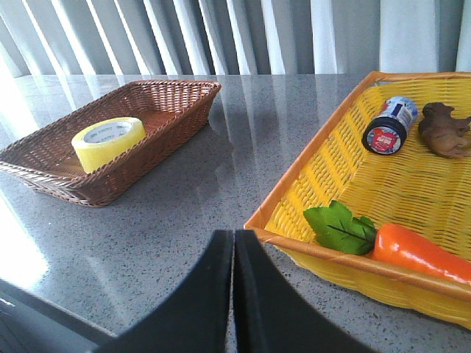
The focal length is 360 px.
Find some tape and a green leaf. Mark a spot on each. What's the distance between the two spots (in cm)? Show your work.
Tape: at (101, 141), depth ≈ 61.1 cm
Green leaf: at (341, 232), depth ≈ 32.0 cm
Difference in the image plane ≈ 33.1 cm
Depth difference = 61.1 − 32.0 = 29.1 cm
Straight-line distance = √(difference in the image plane² + depth difference²) = √(33.1² + 29.1²) = 44.1 cm
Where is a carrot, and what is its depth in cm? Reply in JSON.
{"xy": [399, 246], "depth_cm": 29.0}
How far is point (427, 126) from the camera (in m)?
0.471
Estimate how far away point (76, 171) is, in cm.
61.3
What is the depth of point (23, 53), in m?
1.318
